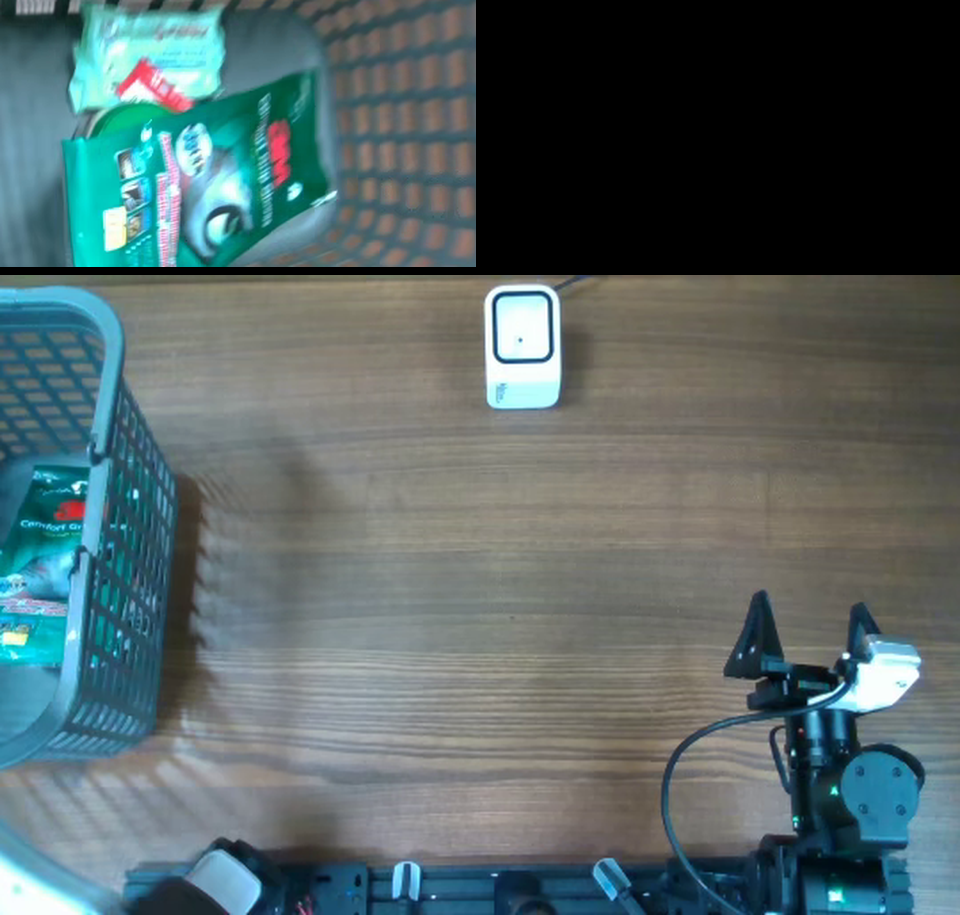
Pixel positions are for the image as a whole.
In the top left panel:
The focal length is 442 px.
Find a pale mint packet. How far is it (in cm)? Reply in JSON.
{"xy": [149, 47], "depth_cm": 33.2}
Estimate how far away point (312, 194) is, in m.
0.43
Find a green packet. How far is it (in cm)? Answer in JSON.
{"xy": [194, 221], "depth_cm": 28.8}
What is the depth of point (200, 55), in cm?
34.9
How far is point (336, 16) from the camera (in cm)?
39.4
